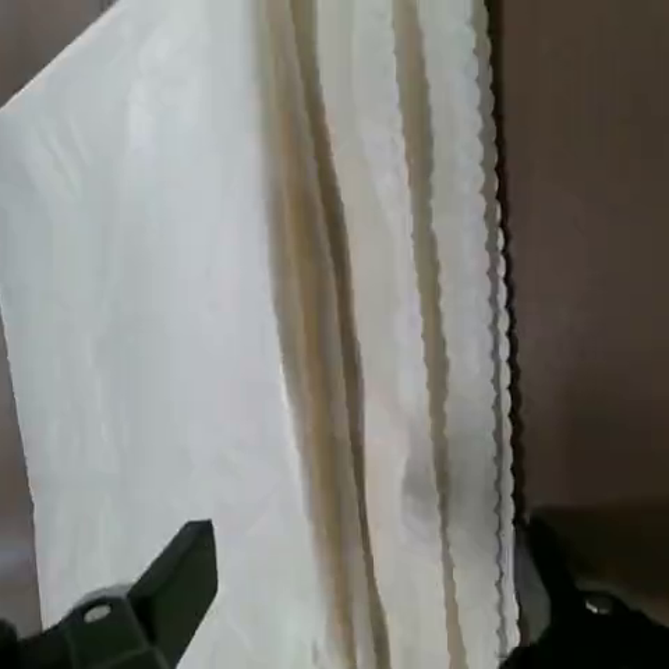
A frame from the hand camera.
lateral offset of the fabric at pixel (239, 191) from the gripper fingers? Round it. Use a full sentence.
The lateral move that lines the hand up with the fabric is 5 centimetres to the left.

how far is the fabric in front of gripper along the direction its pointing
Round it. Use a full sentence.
The approach depth from the fingertips to the fabric is about 5 centimetres.

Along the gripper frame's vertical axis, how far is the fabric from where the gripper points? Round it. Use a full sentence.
Relative to where the jaws point in the wrist view, the fabric is 10 centimetres up.

